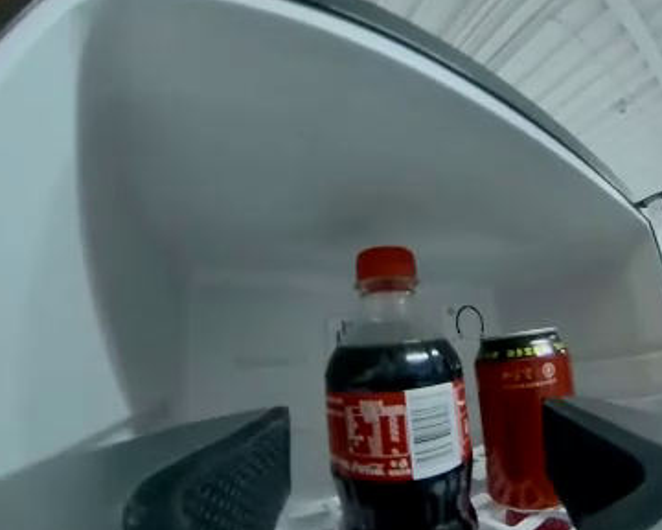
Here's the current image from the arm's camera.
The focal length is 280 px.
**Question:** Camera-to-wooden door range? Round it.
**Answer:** There isn't a wooden door in this view.

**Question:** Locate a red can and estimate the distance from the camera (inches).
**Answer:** x=526, y=405, 5 inches

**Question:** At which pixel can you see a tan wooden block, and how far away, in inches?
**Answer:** No tan wooden block in view, so I can't say.

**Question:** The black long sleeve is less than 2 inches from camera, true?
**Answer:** I'd need a view that shows the black long sleeve, and this one doesn't.

